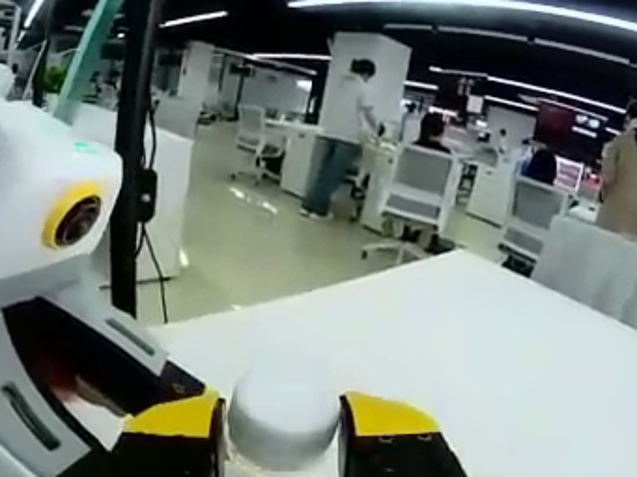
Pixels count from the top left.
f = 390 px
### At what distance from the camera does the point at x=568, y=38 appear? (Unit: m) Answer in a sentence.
The point at x=568, y=38 is at a depth of 3.874 meters.

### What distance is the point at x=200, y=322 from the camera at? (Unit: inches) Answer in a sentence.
The z-distance from the camera to the point at x=200, y=322 is 16.7 inches.

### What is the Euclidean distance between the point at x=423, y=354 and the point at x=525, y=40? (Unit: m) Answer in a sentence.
The estimated distance from the point at x=525, y=40 to the point at x=423, y=354 is 5.635 meters.

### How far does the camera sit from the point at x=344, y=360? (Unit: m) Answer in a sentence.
The point at x=344, y=360 appears at a camera distance of 0.422 meters.

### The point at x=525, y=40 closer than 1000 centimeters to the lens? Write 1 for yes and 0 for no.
1

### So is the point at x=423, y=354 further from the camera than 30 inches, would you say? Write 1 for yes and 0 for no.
0

